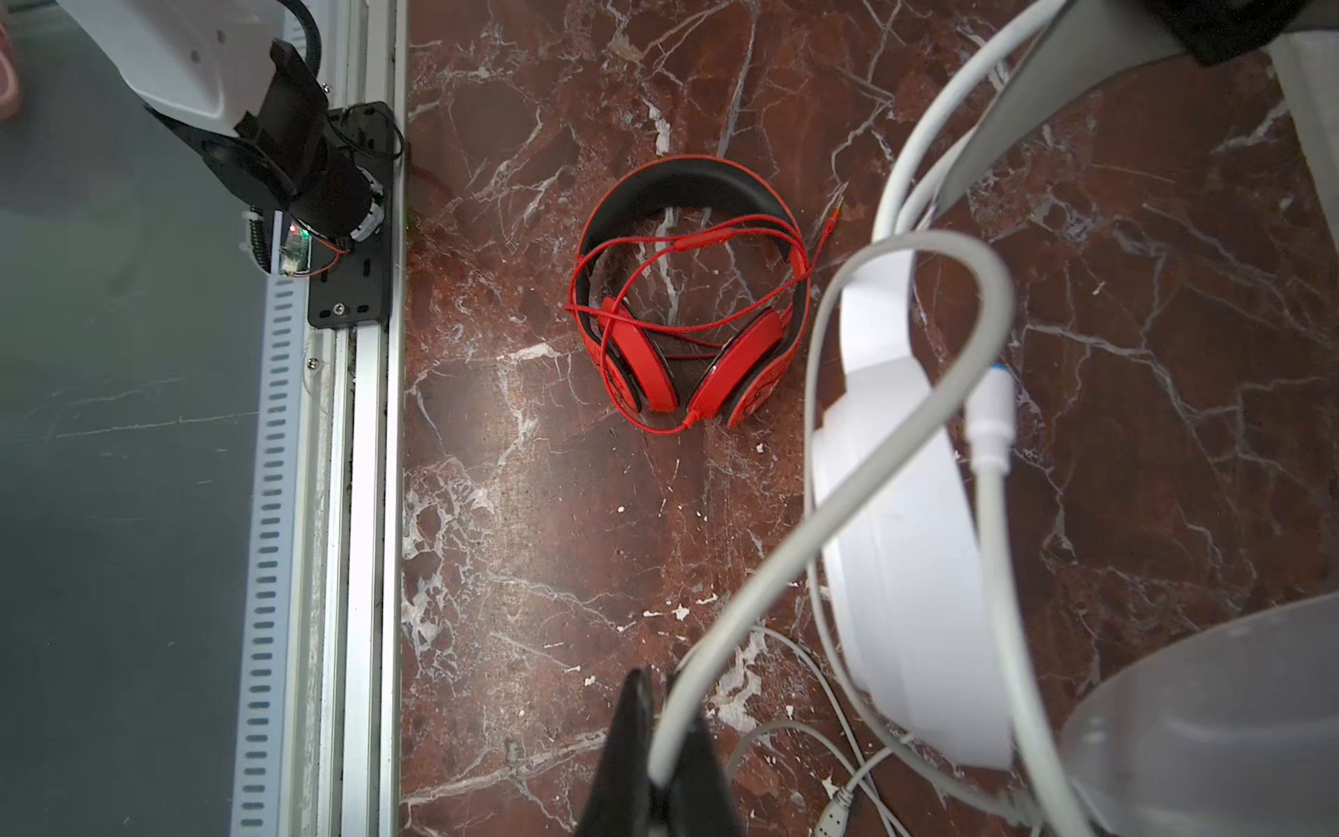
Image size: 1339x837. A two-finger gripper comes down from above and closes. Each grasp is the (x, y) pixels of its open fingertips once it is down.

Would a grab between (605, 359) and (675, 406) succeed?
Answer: No

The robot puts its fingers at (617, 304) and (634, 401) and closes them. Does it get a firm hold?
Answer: No

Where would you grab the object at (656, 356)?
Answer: [[581, 370], [671, 333]]

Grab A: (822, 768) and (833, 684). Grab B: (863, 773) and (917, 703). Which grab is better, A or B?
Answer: B

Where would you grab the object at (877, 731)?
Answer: [[876, 757], [902, 720]]

